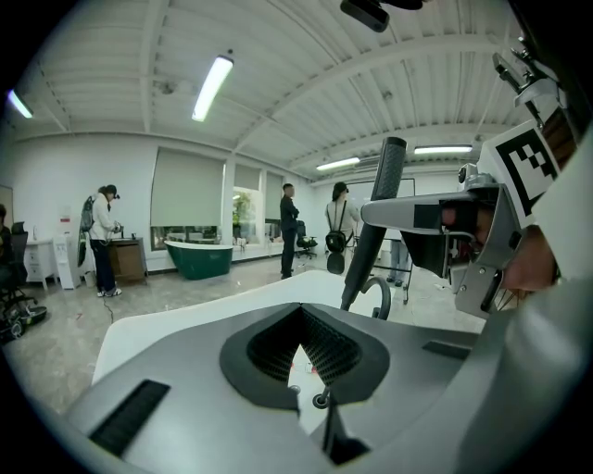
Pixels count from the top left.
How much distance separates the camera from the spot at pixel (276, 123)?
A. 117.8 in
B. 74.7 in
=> B
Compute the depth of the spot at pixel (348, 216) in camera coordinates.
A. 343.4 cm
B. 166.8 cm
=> B
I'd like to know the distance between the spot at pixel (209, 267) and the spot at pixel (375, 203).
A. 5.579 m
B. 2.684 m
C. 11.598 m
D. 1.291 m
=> B
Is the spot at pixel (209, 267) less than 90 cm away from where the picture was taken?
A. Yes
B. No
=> B
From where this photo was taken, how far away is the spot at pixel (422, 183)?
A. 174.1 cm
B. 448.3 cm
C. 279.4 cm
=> C
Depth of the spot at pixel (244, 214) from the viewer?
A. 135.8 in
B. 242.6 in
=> A
